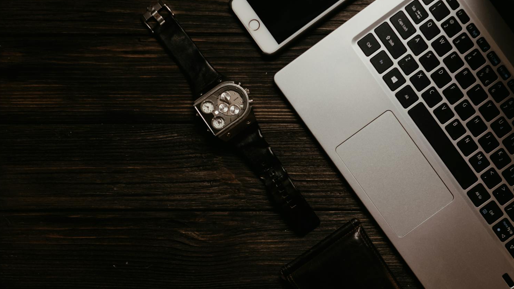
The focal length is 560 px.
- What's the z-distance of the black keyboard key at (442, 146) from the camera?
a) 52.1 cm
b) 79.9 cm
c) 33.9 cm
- a
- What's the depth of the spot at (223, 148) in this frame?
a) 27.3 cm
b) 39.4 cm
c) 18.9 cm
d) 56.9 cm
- d
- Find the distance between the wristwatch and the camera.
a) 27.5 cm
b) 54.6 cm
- b
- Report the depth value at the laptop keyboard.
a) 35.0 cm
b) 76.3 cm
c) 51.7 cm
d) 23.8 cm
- c
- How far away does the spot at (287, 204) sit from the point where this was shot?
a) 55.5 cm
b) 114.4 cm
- a
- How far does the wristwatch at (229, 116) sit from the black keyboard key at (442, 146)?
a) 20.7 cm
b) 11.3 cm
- a
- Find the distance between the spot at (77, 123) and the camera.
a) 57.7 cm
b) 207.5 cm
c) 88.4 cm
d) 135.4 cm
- a
